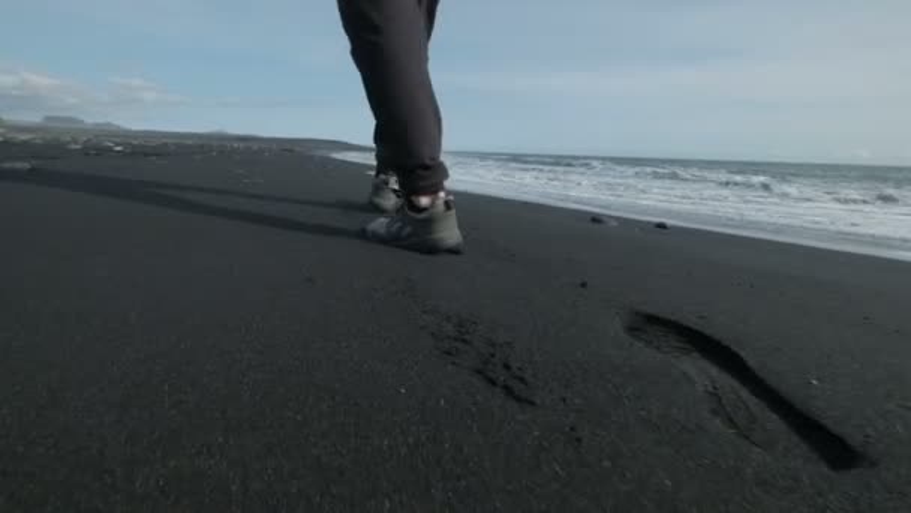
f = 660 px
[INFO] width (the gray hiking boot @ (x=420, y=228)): 0.091 m
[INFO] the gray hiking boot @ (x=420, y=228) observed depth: 1.468 m
